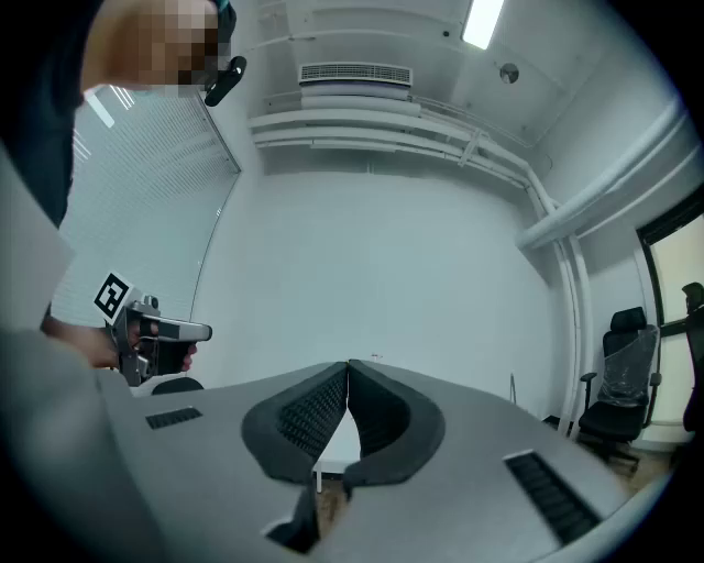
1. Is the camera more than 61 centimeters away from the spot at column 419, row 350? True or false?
True
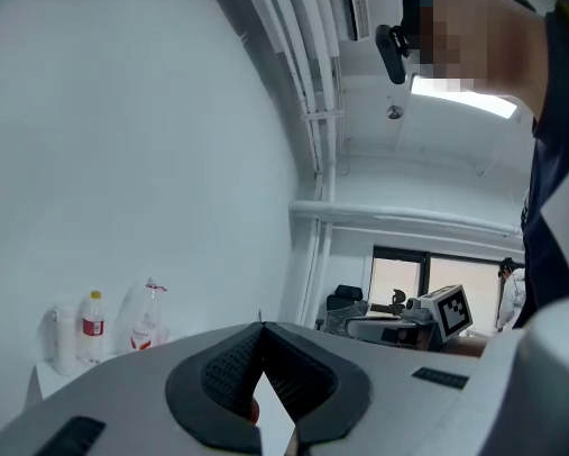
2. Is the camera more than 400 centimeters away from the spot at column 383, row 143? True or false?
False
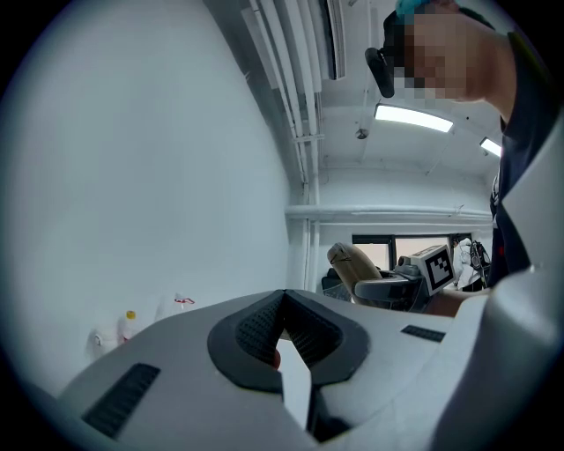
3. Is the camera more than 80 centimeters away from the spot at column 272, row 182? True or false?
True
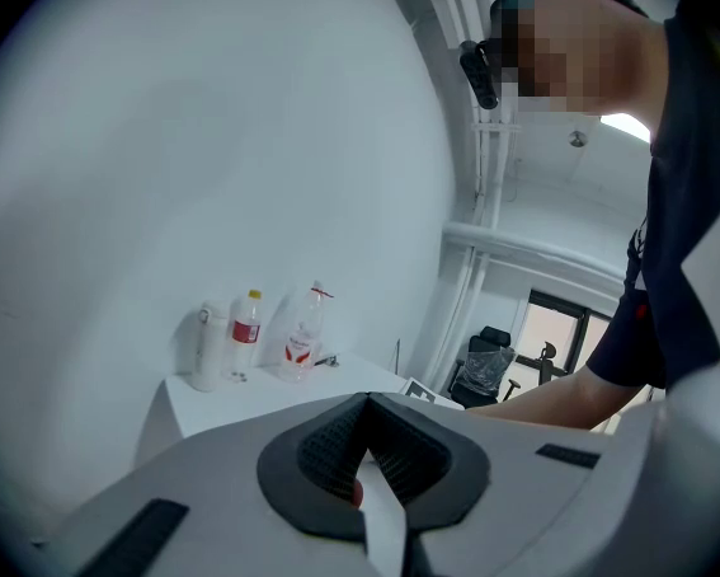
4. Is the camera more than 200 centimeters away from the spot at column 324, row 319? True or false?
False
